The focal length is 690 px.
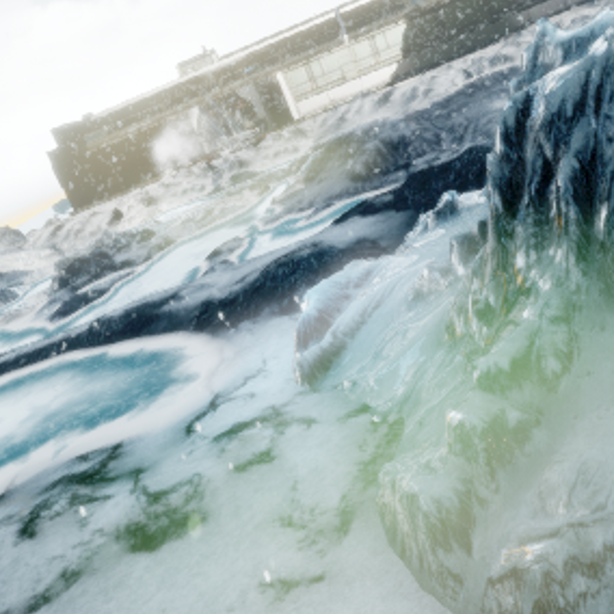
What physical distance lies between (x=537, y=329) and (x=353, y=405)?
348cm

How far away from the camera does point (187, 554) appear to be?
291 inches

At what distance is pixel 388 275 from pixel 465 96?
12612 mm

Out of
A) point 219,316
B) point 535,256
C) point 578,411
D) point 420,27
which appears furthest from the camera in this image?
point 420,27

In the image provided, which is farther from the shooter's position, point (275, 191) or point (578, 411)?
point (275, 191)

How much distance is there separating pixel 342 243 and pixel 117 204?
24.1m

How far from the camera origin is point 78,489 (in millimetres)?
9345

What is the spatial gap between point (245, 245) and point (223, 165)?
15390 mm

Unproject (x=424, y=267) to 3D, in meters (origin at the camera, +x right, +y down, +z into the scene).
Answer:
(1.60, -0.59, 9.55)

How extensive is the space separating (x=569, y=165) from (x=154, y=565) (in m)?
5.66

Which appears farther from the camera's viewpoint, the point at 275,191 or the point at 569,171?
the point at 275,191

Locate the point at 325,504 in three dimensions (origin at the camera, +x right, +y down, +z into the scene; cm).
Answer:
(17, 196, 717)

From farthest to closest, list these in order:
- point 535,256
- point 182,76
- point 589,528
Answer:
point 182,76
point 535,256
point 589,528

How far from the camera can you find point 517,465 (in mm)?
5406

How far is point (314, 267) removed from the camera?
13670mm

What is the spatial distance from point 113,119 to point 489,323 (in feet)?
122

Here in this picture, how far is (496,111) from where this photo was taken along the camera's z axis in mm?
19811

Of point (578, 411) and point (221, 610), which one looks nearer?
point (578, 411)

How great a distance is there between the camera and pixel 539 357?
551cm

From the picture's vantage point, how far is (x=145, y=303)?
1684 cm

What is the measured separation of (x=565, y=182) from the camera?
5574 millimetres

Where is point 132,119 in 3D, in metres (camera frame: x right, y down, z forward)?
(-11.48, -12.37, 44.10)

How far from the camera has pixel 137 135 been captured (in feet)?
124
